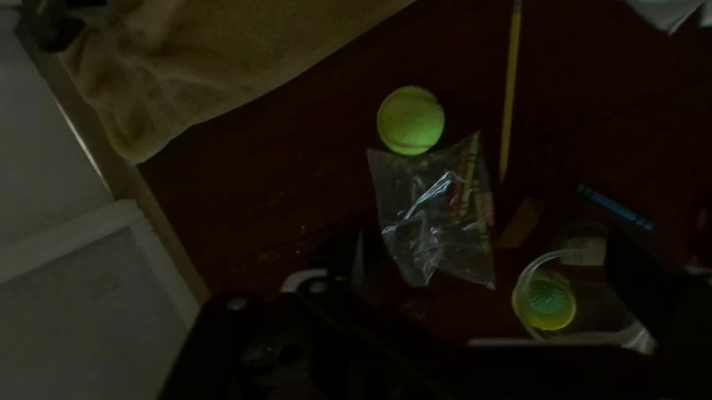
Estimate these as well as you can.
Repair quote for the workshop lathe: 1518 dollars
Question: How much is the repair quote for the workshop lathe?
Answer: 1518 dollars

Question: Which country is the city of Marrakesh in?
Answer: Marrakesh is in Morocco.

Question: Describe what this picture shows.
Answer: A dim view of a dark brown surface with a yellow-green ball, a clear plastic bag, a pencil, a blue crayon and a tan cloth, with dark gripper parts at the bottom.

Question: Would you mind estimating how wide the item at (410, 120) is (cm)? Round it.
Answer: 6

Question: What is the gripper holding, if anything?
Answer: Nothing that can be clearly seen

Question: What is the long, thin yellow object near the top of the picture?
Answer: It looks like a yellow pencil.

